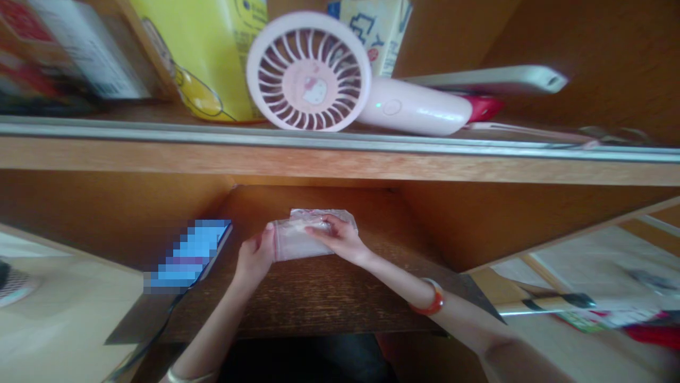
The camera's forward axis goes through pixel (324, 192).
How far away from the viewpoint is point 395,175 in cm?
10.9

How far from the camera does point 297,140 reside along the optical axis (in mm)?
92

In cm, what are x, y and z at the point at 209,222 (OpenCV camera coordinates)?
(-23.1, 7.9, 34.0)

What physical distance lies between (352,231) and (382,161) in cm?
21.5

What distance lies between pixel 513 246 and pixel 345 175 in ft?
1.06

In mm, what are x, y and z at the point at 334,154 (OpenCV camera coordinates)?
(6, -29, 96)

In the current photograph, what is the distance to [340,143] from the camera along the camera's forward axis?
0.305 feet

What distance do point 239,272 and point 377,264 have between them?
203mm

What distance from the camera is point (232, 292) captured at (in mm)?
224

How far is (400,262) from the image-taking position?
1.195 feet

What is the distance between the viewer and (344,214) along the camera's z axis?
0.48 metres

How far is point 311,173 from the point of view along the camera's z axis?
107mm

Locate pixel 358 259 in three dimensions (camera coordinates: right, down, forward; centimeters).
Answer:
(5.1, 13.4, 25.7)

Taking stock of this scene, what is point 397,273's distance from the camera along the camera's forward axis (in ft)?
0.83

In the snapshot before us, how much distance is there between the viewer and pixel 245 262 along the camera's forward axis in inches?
9.91
